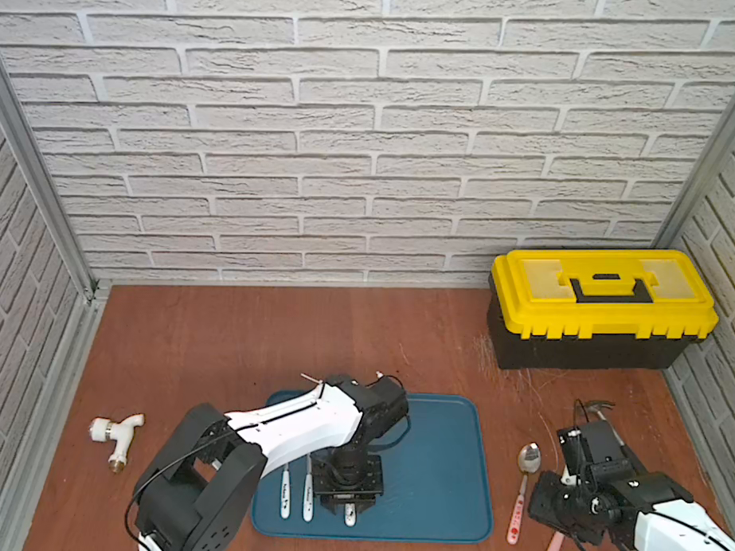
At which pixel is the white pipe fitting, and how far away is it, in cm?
(101, 428), 97.3 cm
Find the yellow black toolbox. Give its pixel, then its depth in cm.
(552, 308), 97.2 cm
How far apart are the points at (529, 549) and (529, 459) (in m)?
0.147
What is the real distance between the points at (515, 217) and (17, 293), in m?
0.933
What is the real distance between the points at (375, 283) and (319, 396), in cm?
62.9
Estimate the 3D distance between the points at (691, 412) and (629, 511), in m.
0.622
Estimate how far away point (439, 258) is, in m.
1.217
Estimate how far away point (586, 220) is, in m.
1.142
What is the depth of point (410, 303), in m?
1.209
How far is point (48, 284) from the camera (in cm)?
112.0
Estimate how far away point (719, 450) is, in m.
1.009
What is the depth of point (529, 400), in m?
1.056
